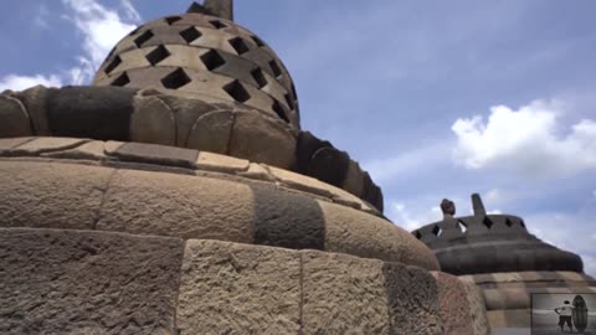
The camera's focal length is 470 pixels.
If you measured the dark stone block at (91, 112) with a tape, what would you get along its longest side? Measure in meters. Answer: 0.44
